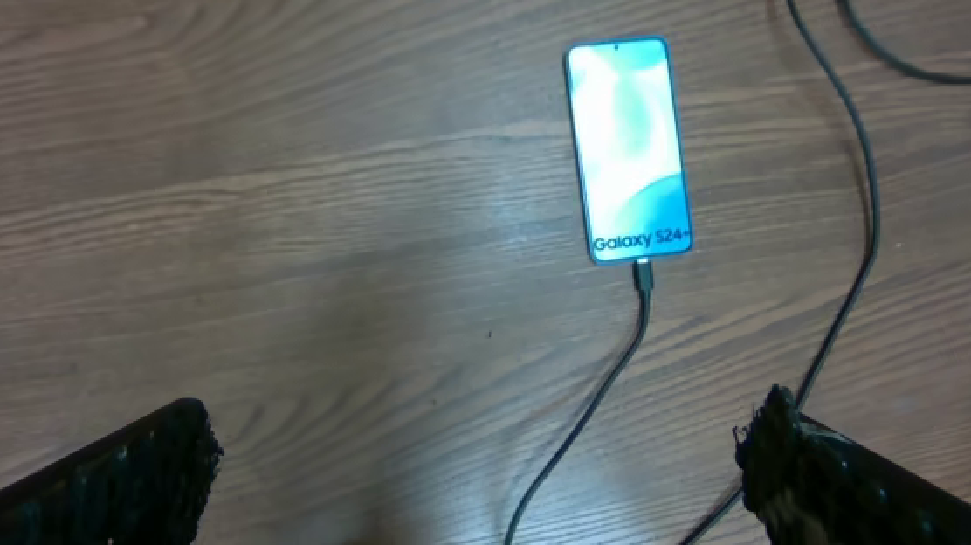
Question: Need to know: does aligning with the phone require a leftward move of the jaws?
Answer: no

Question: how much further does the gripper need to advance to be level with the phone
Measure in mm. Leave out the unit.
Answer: 323

